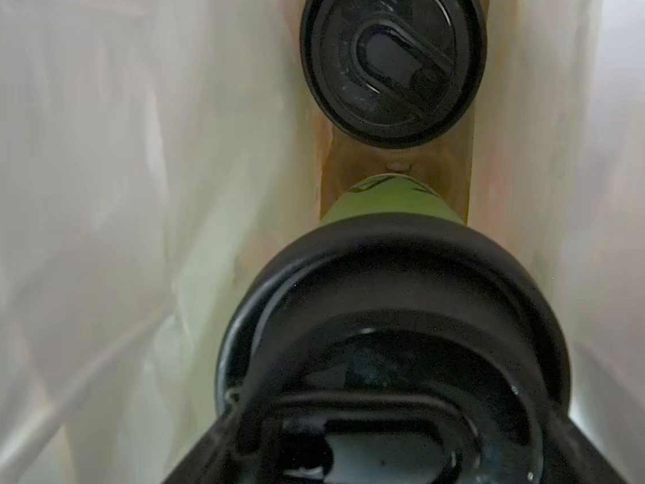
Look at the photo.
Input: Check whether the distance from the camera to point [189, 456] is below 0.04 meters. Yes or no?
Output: No
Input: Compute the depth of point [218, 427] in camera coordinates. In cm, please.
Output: 8.1
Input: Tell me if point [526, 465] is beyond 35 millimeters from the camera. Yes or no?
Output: Yes
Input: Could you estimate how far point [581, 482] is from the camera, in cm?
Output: 6.1
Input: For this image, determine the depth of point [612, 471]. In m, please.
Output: 0.061
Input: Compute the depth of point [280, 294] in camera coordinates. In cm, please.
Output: 8.8
